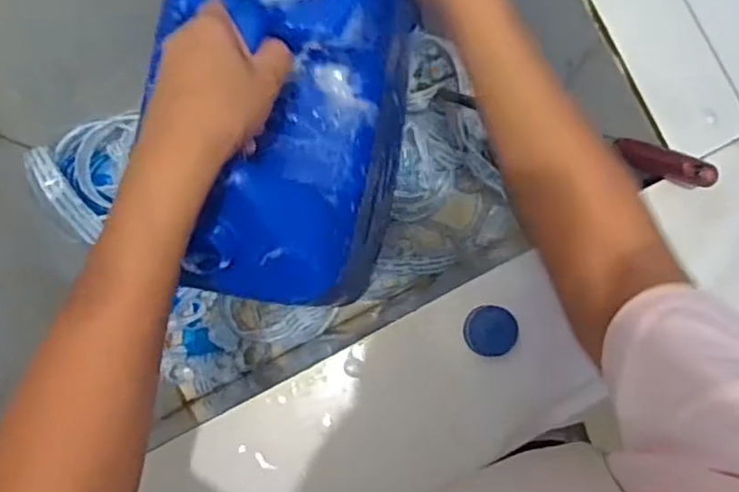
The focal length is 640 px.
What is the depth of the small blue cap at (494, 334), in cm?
47.9
